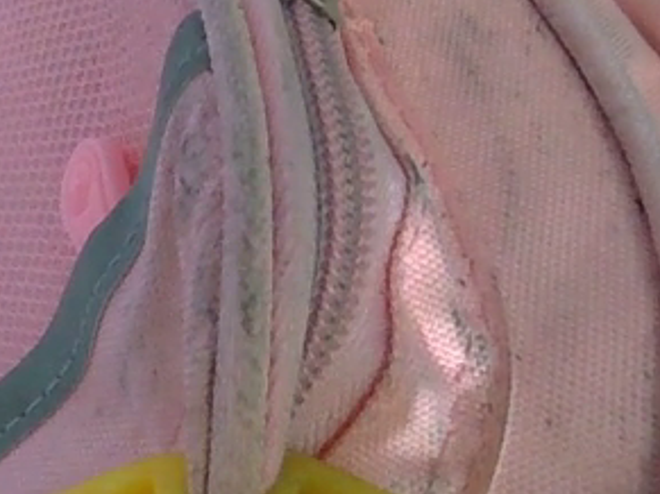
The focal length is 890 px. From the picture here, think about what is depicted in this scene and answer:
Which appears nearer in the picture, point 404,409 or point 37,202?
point 404,409

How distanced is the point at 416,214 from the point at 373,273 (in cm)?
1.0

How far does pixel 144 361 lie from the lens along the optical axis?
10.5cm

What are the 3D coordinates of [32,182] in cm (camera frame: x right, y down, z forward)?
(-4.6, -1.0, 13.3)

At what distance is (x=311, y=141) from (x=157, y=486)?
0.124ft

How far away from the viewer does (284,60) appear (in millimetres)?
97

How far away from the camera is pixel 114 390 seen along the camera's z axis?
10.9 centimetres

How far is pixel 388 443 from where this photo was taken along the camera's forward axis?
0.101 metres

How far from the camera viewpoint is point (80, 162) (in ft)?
0.411

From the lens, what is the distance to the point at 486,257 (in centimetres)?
12.2

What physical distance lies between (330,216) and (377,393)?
0.021 meters

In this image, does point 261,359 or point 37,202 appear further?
point 37,202

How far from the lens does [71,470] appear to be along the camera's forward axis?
11.2 centimetres

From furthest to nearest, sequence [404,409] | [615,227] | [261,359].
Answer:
[615,227]
[404,409]
[261,359]

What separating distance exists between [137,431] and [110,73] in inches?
2.04

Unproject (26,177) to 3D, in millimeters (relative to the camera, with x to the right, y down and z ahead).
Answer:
(-47, -11, 134)

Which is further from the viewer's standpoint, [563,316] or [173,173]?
[563,316]

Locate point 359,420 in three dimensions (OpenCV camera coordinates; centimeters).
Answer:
(0.3, 1.8, 9.9)

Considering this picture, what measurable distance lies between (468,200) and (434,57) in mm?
24

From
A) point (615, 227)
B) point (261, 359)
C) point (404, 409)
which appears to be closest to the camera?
point (261, 359)

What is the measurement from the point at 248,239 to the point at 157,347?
0.084 ft

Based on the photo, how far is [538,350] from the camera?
119 millimetres

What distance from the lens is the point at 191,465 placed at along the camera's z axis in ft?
0.263
